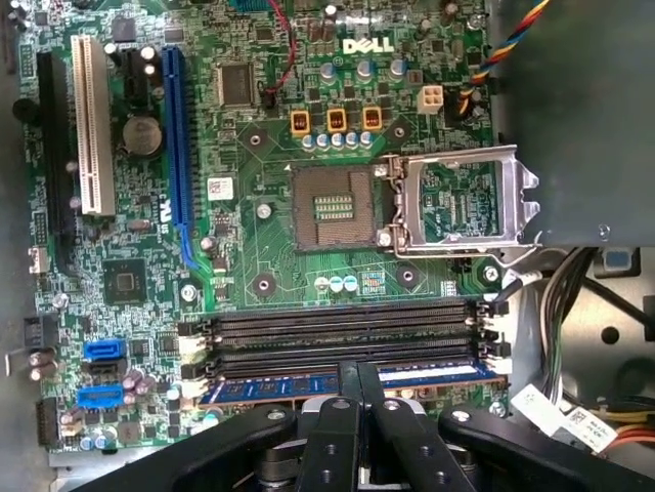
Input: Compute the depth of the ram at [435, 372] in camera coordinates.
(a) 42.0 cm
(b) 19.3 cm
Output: (b) 19.3 cm
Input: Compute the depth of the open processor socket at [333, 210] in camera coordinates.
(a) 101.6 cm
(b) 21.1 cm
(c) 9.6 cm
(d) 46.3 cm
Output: (b) 21.1 cm
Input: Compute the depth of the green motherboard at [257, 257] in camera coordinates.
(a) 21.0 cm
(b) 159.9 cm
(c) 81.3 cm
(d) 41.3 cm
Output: (a) 21.0 cm
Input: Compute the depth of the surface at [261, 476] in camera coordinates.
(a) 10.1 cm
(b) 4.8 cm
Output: (a) 10.1 cm
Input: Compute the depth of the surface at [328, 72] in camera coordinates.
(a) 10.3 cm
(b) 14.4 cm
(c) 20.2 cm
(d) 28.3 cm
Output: (c) 20.2 cm
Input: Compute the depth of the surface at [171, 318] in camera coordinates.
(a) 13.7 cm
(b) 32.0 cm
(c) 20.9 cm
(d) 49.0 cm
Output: (c) 20.9 cm
